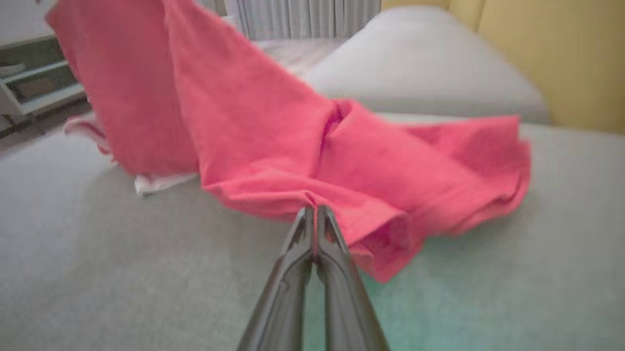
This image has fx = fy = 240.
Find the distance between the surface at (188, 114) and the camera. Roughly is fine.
155 mm.

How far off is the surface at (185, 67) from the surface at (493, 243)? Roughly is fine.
232 mm.

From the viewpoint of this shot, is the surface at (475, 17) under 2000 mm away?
Yes.

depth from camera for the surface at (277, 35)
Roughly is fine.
3404 mm.

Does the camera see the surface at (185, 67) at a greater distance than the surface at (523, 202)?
No.

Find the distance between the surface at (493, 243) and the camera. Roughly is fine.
157 mm.

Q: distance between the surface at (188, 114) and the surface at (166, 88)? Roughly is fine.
52 mm.

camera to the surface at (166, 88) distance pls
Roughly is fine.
183 mm.

